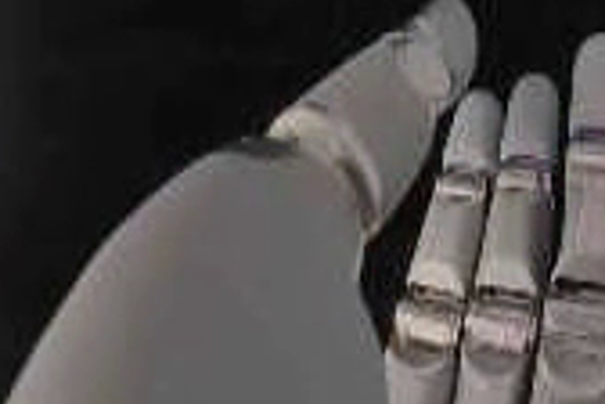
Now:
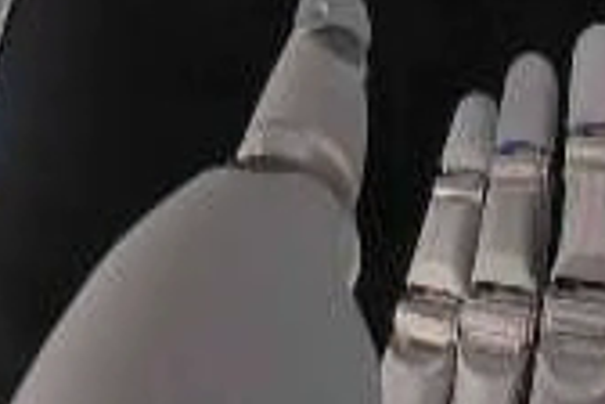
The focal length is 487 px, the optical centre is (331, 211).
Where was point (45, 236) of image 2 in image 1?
out of view
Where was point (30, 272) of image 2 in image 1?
out of view
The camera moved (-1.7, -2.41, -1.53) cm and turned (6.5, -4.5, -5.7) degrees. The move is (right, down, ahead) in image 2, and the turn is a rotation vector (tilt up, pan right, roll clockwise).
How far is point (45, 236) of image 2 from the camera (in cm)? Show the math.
In image 1: out of view, so can't triangulate
Depth by eye ≈ 104.7 cm
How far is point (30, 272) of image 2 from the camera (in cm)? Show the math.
In image 1: out of view, so can't triangulate
Depth by eye ≈ 103.7 cm
